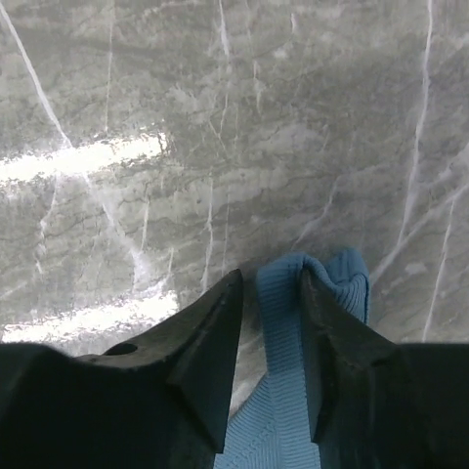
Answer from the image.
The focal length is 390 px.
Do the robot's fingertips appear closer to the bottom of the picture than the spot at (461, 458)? No.
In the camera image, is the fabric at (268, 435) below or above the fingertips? The fabric at (268, 435) appears below the fingertips in the camera image.
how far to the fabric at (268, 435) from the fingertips The fingertips are 7.3 cm from the fabric at (268, 435).
